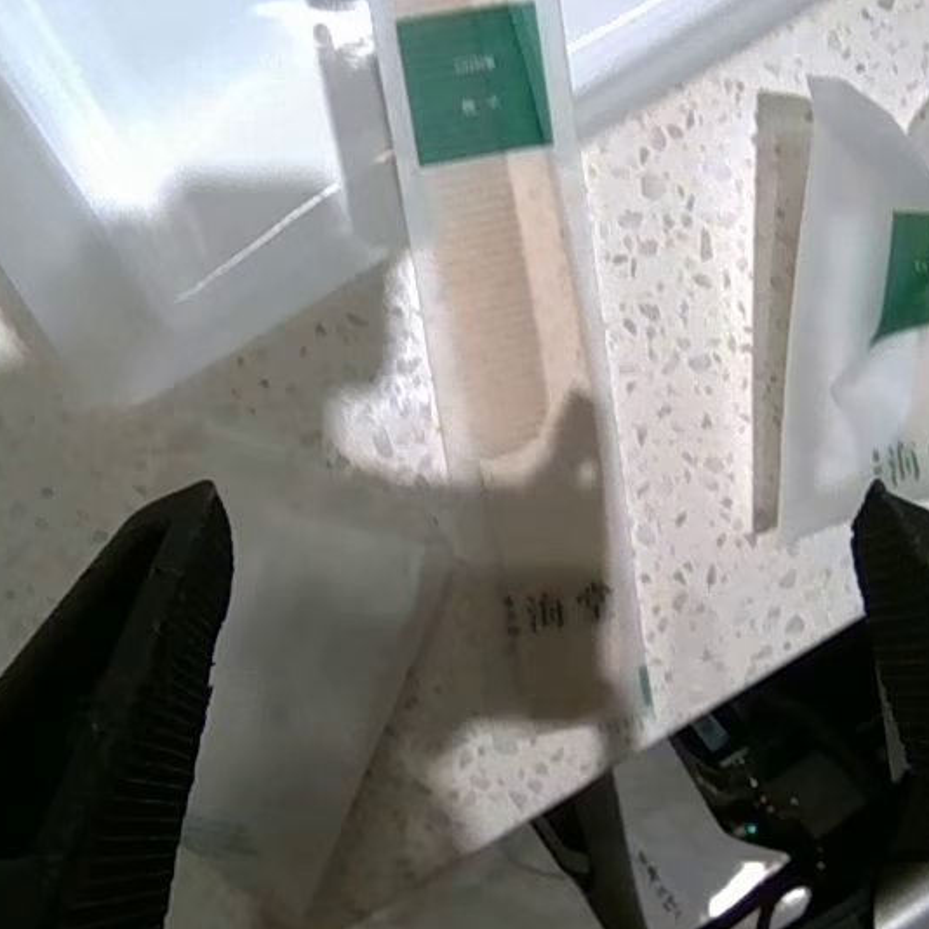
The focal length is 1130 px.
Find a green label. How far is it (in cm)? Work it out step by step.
Location: (472, 53)
Edges: (408, 93), (543, 71)
Span in the image = √((543 − 408)² + (93 − 71)²) = 137 px
Actual span ≈ 2.8 cm
Depth = focal length × actual span ÷ span in the image = 1130 × 2.8 ÷ 137 = 23.1 cm
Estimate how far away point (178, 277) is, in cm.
23.6
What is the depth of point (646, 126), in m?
0.240
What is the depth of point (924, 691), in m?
0.109
